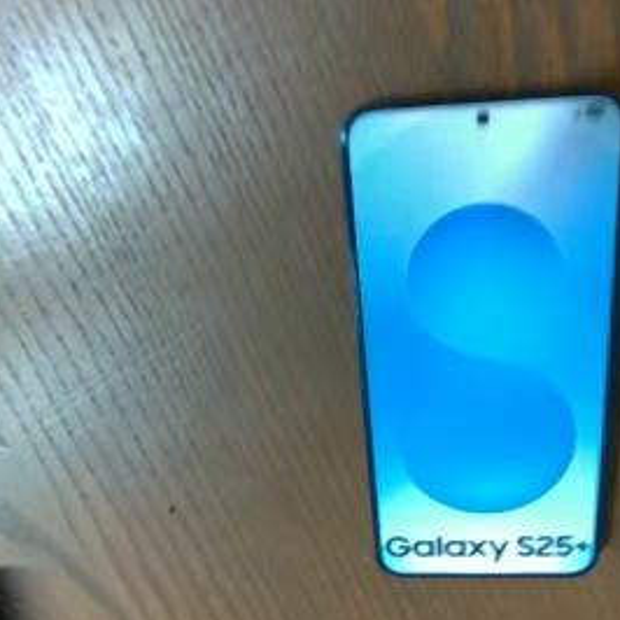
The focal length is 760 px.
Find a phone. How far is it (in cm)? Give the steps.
Pixel: (481, 178)
Edges: (360, 334), (618, 334)
Apparent size = 618 - 360 = 258 px
Physical size ~ 7.6 cm
Depth = focal length * physical size / apparent size = 760 * 7.6 / 258 = 22.4 cm
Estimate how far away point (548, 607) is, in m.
0.278
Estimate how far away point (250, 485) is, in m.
0.265
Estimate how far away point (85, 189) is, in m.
0.222
